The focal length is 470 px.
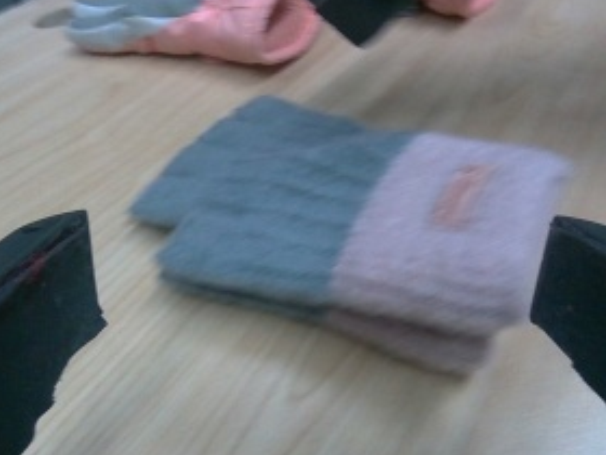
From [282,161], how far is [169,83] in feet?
0.501

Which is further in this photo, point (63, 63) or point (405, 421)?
point (63, 63)

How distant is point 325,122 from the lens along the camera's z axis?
0.230 meters

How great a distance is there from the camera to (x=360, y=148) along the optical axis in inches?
6.87

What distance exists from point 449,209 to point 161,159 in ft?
0.513

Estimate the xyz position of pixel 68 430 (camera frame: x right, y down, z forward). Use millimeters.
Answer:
(-74, 64, 144)

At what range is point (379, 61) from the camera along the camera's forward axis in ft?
0.953

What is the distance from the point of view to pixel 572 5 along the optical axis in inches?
12.57

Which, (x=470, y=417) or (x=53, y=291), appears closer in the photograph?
(x=53, y=291)

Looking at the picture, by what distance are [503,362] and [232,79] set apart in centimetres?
22.5

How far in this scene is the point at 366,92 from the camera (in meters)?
0.268

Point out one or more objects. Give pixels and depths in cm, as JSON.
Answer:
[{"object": "glove", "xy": [332, 230], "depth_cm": 15.6}]

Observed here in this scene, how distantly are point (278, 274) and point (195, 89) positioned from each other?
18.0 cm

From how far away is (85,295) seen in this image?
0.085 meters

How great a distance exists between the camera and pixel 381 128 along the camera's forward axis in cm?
24.0

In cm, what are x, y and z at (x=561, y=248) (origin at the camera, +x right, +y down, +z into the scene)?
(4.8, 0.4, 9.0)

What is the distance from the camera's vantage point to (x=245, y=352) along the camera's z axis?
159 mm
